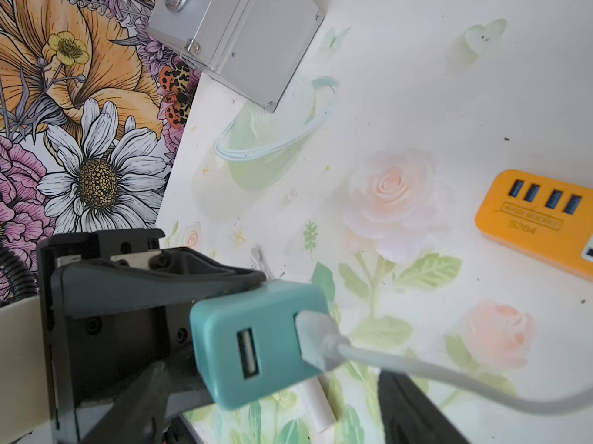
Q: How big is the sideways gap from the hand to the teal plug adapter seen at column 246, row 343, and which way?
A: Left 0.9 centimetres.
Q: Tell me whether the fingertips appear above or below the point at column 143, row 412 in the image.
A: Above.
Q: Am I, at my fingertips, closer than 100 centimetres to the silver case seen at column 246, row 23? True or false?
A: True.
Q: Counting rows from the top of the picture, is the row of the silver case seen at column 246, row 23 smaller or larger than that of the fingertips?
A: Smaller.
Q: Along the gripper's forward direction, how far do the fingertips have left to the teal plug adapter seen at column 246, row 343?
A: 0.6 centimetres.
